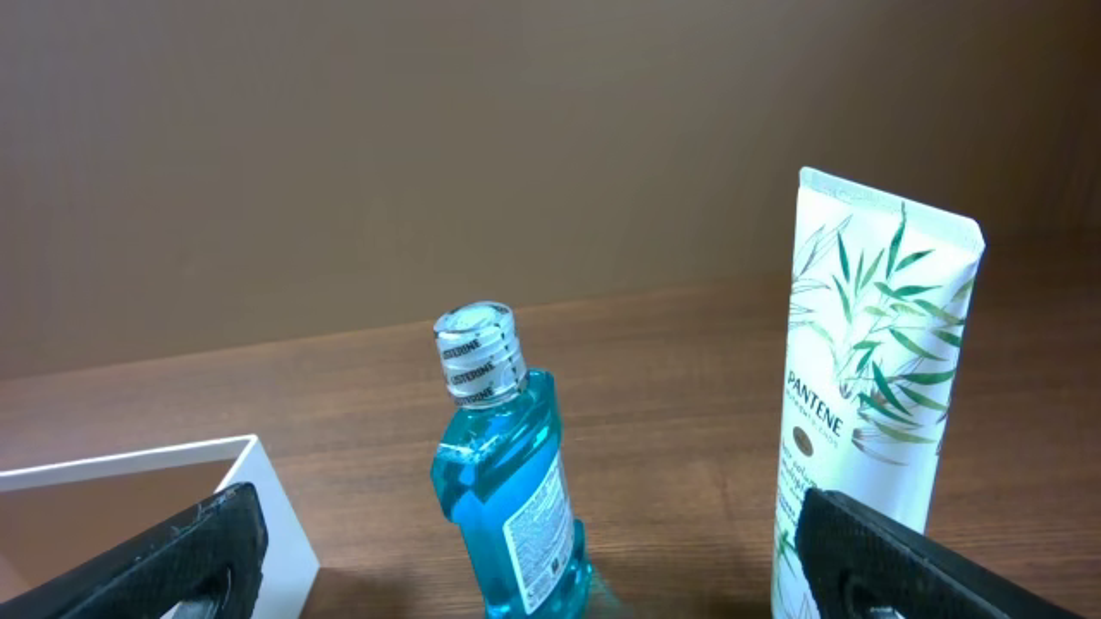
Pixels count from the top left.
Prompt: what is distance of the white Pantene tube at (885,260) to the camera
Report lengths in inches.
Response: Roughly 5.9 in

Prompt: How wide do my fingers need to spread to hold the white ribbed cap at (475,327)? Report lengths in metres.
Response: Roughly 0.029 m

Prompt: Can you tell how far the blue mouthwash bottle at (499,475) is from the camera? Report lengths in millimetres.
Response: Roughly 211 mm

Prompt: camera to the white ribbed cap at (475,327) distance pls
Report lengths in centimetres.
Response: Roughly 20.6 cm

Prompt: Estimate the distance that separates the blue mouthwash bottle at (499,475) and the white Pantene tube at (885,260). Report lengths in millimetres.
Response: Roughly 146 mm

